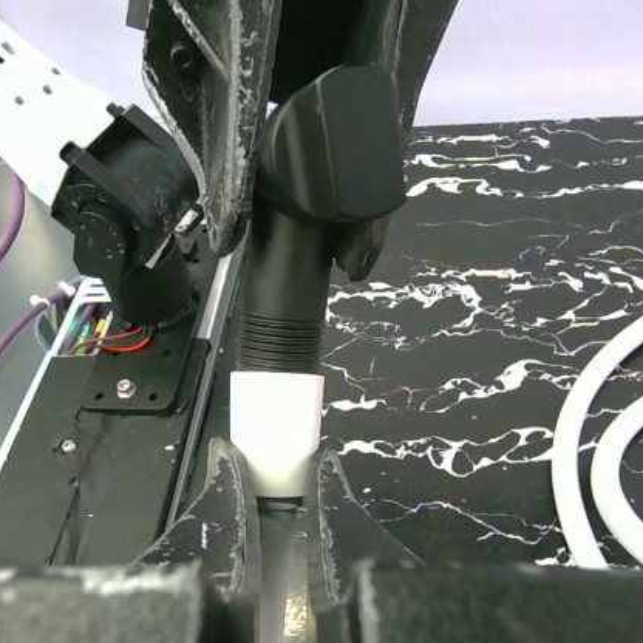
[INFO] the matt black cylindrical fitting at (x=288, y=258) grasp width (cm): 1.9
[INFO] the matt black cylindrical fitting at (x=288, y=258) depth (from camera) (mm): 129
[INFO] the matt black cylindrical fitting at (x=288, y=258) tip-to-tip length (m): 0.032
